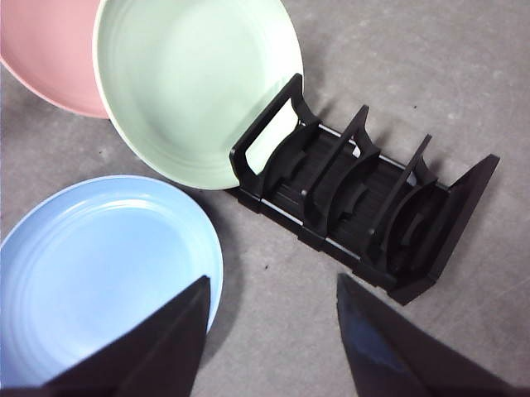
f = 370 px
In which direction and by how much should the end effector translate sideways to align with the blue plate at (113, 246)? Tell me briefly.
Answer: Looks like 14.6 cm left.
In which direction and by how much should the end effector translate sideways to align with the pale green plate at (188, 69)? Tell me briefly.
Answer: Looks like 7.3 cm left.
In which direction and by how much should the end effector translate sideways to align with the black rack at (379, 214)? Tell me briefly.
Answer: Looks like 7.8 cm right.
In which direction and by how much should the end effector translate sideways to align with the pink plate at (46, 33)? Tell me briefly.
Answer: Looks like 21.0 cm left.
Using the camera on my hand, how far up or down is the pink plate at (46, 33) from where I point? Tell me briefly.
Answer: Should be 8.9 cm up.
Estimate how far from the lens the black rack at (379, 214) is. Answer in a sentence.
Answer: It's 27.1 cm away.
Up or down, in the image from the gripper's camera, to point the fingers at the pale green plate at (188, 69)? Answer in a sentence.
Answer: It's up.
